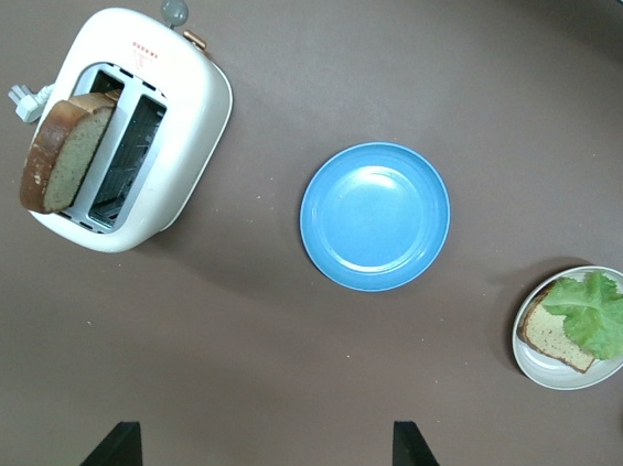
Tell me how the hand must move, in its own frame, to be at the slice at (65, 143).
Left 168 millimetres, up 144 millimetres and forward 176 millimetres.

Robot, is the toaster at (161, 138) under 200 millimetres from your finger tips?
No.

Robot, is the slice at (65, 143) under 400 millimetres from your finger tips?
Yes.

